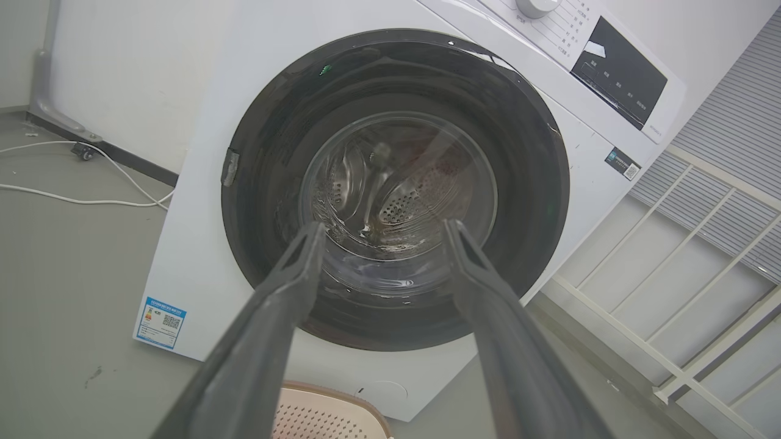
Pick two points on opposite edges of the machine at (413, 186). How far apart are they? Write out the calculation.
Physical span ≈ 60.7 cm
Edges: (199, 120), (583, 238)
Span in pixels = √((583 - 199)² + (238 - 120)²) = 402 px
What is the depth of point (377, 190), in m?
0.499
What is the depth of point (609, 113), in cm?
42.9
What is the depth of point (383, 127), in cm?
42.7
